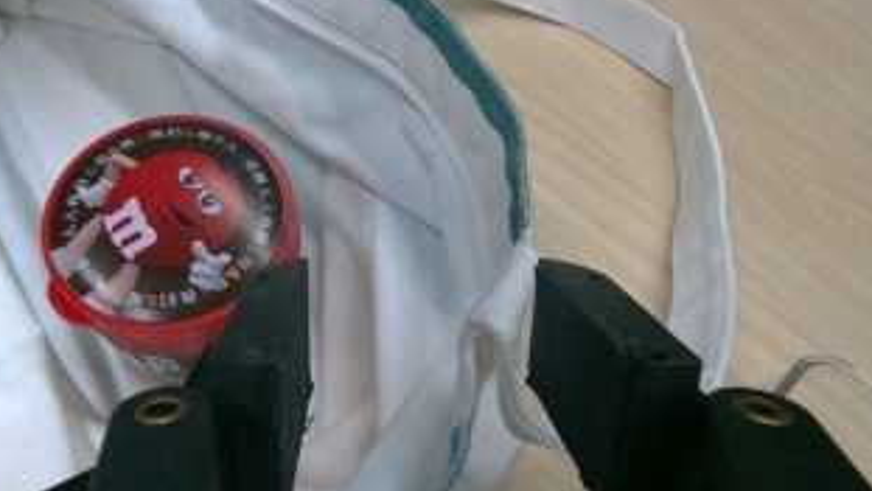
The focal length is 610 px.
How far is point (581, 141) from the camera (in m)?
0.269
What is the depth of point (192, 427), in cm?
6.4
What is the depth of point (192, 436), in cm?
6.3
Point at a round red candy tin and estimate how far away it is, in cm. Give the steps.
Location: (169, 211)
Endpoints: (76, 324), (251, 135)
Size in the image = sqrt((251 - 76)^2 + (324 - 135)^2) = 258 px
True size: about 6.6 cm
Distance = focal length * true size / size in the image = 610 * 6.6 / 258 = 15.6 cm
